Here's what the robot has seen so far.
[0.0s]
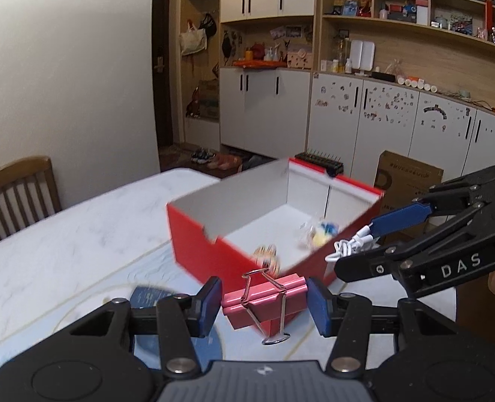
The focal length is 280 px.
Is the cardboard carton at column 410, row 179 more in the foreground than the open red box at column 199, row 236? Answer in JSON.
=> {"estimate": false}
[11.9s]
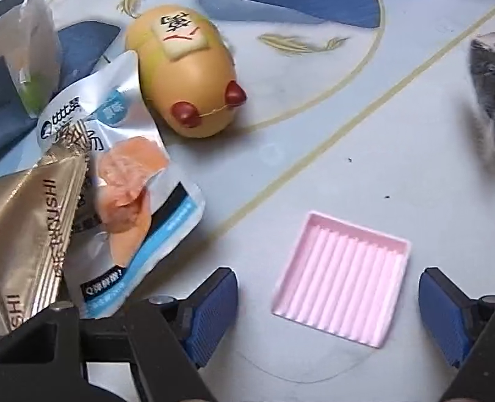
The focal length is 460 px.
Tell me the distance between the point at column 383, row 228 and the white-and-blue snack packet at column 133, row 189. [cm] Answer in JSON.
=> {"estimate_cm": 10}
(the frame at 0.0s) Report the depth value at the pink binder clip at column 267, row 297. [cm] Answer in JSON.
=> {"estimate_cm": 14}
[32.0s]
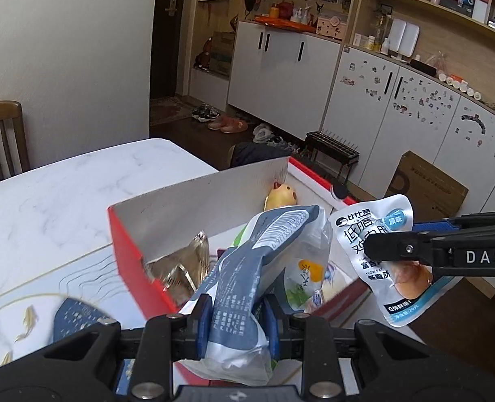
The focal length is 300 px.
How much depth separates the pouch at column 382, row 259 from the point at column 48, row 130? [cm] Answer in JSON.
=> {"estimate_cm": 84}
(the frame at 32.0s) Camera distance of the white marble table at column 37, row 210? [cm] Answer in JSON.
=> {"estimate_cm": 43}
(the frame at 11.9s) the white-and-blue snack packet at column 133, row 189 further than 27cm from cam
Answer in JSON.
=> {"estimate": false}
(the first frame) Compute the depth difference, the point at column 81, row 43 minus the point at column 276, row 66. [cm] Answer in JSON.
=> {"estimate_cm": -121}
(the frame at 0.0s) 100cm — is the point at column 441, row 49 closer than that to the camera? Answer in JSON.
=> {"estimate": false}
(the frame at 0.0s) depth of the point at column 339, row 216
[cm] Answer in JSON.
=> {"estimate_cm": 51}
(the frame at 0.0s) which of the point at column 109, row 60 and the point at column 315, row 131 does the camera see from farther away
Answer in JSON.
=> {"estimate": "point at column 315, row 131"}
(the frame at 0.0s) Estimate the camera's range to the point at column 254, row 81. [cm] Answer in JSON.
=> {"estimate_cm": 234}
